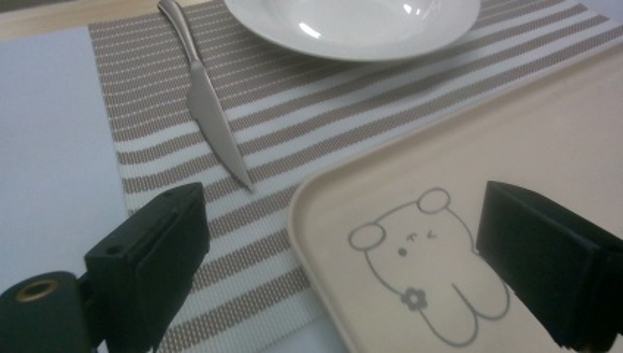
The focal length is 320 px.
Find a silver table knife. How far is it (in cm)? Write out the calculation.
Location: (202, 100)
Edge pixels: (186, 103), (213, 92)
Size in pixels = √((213 - 186)² + (103 - 92)²) = 29 px
Real size ≈ 2.1 cm
Distance = focal length × real size / size in pixels = 320 × 2.1 / 29 = 23.2 cm
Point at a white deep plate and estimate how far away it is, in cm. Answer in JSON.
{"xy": [343, 30], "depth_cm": 27.5}
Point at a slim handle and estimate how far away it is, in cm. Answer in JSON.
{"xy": [179, 22], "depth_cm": 28.2}
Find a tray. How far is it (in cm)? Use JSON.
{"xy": [413, 294], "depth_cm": 15.6}
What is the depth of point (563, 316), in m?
0.068
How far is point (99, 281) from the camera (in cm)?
5.9
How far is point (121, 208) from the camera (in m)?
0.177
